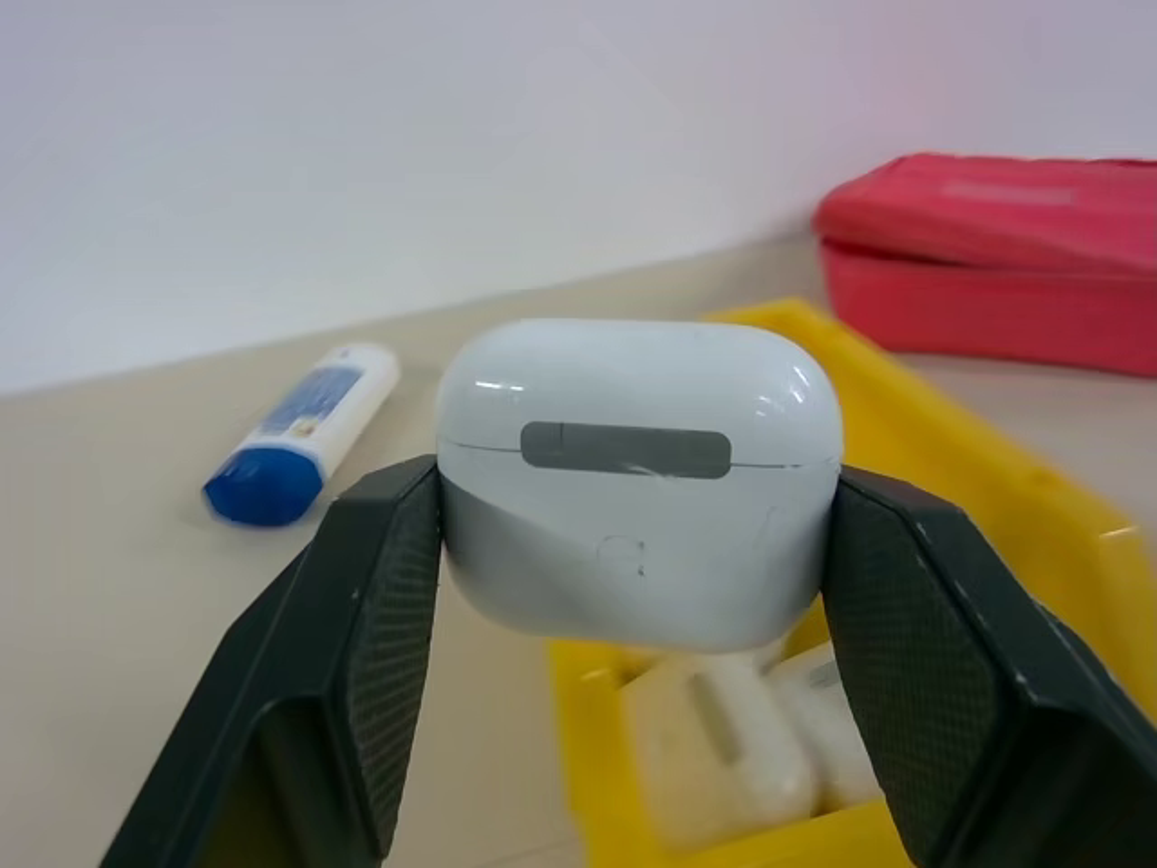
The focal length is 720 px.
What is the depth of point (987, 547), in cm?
6.9
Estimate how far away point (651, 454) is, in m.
0.086
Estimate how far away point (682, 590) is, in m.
0.090
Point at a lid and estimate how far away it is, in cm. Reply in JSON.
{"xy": [608, 378], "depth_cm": 8.5}
